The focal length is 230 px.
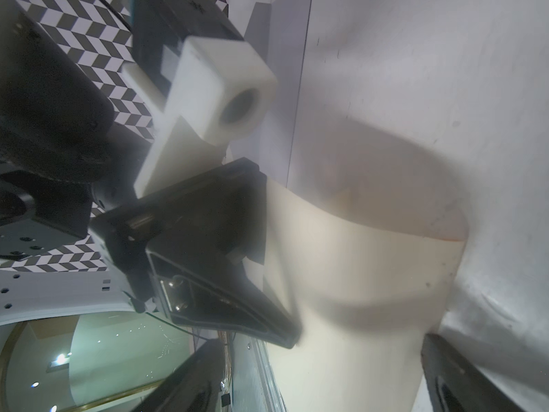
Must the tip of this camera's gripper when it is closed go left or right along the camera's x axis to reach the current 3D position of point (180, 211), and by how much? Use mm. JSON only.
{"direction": "left", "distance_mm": 63}

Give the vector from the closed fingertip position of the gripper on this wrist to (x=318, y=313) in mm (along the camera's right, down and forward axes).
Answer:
(8, -1, 22)

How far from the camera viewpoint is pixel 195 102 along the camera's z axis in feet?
0.301

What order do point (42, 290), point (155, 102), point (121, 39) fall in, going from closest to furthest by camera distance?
point (155, 102)
point (42, 290)
point (121, 39)

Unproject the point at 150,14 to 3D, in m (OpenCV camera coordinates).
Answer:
(-0.040, -0.058, 0.080)

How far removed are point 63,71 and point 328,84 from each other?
5.57 inches

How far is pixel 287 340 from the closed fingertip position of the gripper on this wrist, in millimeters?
29

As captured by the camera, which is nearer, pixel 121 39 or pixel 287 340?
pixel 287 340

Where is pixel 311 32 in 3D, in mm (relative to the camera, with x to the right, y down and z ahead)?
(24, -102, 146)

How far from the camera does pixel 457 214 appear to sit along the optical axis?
7.1 cm

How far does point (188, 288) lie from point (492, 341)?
0.121 m

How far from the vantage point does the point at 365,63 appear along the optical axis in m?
0.104

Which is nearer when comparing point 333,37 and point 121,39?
point 333,37

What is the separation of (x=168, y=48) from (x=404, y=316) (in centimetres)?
12.9

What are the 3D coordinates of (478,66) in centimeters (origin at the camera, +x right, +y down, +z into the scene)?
(6.1, -3.9, 6.4)

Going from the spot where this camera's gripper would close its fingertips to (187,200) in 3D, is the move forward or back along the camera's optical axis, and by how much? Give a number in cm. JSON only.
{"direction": "forward", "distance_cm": 3.5}

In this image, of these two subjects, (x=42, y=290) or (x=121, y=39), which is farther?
(x=121, y=39)

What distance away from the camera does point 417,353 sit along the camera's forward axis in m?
0.088

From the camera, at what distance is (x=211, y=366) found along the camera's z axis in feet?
0.282

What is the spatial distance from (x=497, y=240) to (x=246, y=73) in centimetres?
10.0

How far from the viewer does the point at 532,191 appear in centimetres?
5.4

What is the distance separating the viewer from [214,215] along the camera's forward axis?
5.56 inches

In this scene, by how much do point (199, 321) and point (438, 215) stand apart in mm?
119

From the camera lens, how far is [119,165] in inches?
5.76

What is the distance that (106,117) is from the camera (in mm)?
155

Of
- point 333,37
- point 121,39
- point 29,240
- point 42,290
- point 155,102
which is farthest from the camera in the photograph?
point 121,39
